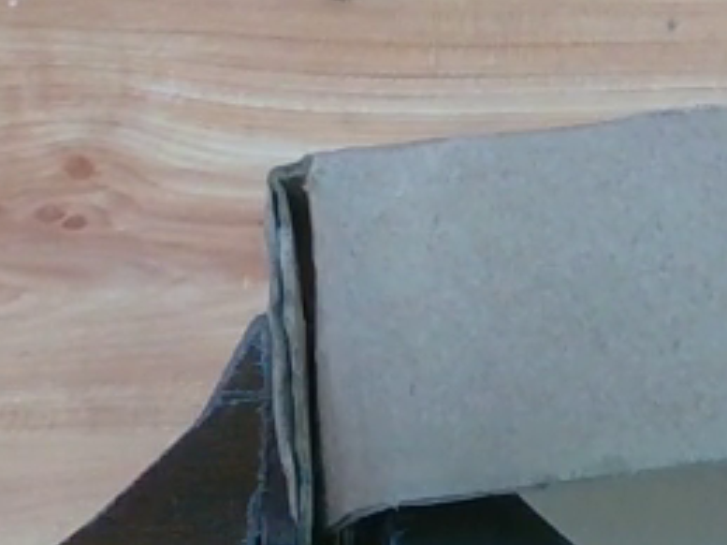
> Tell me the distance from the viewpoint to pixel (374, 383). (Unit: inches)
Looks like 3.6 in.
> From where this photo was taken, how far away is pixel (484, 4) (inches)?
The camera is 9.8 in from pixel (484, 4).
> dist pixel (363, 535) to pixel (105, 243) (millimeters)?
Straight line: 151 mm.
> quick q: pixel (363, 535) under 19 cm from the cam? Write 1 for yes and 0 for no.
1
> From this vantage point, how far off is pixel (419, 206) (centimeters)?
Its depth is about 9.2 cm.
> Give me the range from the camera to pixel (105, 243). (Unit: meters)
Somewhere near 0.230 m.
